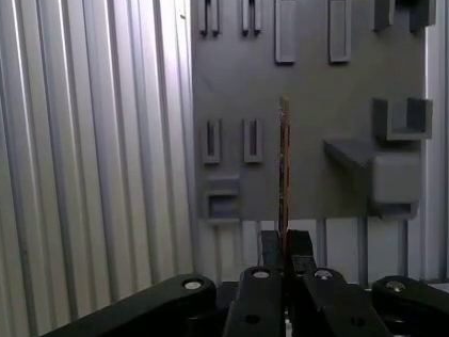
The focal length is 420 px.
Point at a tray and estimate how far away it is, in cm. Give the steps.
Location: (335, 85)
Endpoints: (193, 99), (425, 97)
Size in the image = √((425 - 193)² + (99 - 97)²) = 232 px
True size ≈ 20.9 cm
Distance = focal length · true size / size in the image = 420 · 20.9 / 232 = 37.8 cm
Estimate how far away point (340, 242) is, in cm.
39.9
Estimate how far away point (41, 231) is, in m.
0.385
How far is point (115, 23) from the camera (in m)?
0.367
